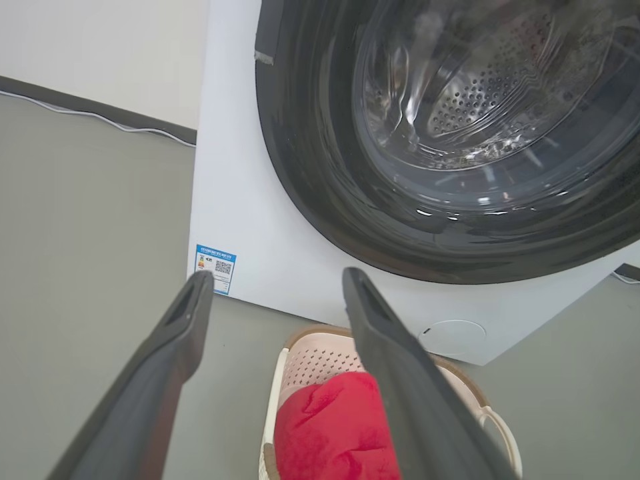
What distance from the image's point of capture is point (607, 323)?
3.071ft

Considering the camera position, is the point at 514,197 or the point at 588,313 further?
the point at 588,313

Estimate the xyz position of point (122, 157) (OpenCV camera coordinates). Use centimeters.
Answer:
(-53.8, -22.6, 81.9)

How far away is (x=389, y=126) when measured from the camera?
383 millimetres

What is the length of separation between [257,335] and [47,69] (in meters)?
1.047

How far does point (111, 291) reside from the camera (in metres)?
0.540

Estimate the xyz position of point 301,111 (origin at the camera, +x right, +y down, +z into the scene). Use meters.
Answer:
(-0.021, -0.137, 0.342)

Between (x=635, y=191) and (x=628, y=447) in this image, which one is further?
(x=628, y=447)

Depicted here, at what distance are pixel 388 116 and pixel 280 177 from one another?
0.142 metres

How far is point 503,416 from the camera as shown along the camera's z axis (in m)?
0.623

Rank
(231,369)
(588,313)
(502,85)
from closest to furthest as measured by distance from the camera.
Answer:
(502,85)
(231,369)
(588,313)

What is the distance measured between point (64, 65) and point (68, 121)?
6.85 inches

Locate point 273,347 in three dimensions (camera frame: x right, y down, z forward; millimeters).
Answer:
(-83, 187, 563)

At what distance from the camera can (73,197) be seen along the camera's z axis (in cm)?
66.5

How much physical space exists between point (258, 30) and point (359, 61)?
0.347ft

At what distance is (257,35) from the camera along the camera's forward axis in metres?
0.287

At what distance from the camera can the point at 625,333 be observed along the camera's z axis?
923 mm

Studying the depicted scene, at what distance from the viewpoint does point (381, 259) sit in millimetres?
452

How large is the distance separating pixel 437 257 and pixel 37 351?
0.590 m

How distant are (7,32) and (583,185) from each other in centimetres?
138.7

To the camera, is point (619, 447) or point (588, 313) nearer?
point (619, 447)

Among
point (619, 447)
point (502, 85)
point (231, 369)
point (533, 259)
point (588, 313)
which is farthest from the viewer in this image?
point (588, 313)

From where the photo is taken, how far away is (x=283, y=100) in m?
0.331
